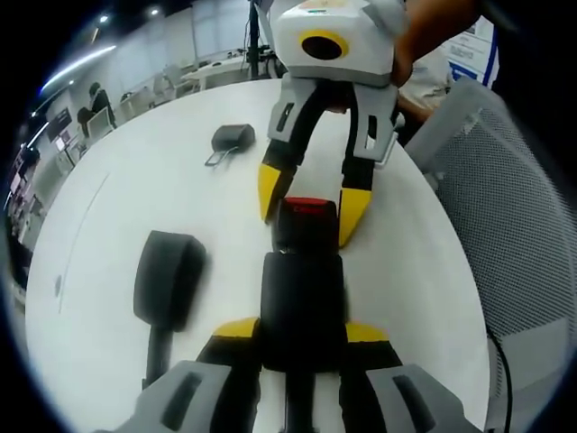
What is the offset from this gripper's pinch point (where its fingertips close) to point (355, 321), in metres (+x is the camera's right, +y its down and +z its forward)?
(0.039, 0.007, 0.010)

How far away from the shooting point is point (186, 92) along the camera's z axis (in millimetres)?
1549

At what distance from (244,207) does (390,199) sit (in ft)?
0.51

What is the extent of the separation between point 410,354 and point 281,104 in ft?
0.75

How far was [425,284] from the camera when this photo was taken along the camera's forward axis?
0.456ft

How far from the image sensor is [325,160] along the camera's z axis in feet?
0.74

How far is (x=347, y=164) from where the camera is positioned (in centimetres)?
13.0

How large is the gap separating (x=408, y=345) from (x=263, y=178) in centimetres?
18.2

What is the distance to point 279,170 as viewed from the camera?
0.15m

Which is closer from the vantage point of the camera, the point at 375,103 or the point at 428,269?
the point at 375,103

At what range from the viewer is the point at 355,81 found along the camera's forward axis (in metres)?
0.10

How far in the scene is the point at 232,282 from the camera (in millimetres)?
142

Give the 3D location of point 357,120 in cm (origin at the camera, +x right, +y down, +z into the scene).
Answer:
(4.6, -8.5, 12.3)

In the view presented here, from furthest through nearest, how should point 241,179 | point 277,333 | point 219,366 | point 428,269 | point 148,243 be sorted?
point 241,179 → point 428,269 → point 148,243 → point 277,333 → point 219,366

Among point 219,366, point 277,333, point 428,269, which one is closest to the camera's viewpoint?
point 219,366

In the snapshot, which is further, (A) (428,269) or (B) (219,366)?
(A) (428,269)

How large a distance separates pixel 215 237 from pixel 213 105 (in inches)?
15.86

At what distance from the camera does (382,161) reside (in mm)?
123

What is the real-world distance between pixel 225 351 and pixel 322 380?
0.246 ft

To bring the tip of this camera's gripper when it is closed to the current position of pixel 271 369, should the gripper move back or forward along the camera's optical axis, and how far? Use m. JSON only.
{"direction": "back", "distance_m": 0.022}

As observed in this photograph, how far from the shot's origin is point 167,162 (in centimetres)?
23.3

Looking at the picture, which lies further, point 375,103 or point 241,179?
point 241,179

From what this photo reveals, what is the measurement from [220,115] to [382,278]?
0.40m

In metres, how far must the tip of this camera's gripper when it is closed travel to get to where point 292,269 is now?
0.04

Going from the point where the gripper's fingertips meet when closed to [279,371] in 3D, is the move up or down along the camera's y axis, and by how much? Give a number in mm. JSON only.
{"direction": "down", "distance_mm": 25}

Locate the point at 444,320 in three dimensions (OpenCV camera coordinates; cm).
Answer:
(13.1, 7.8, 11.9)

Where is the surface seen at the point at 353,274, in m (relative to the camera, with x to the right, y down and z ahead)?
(0.045, 0.034, 0.146)
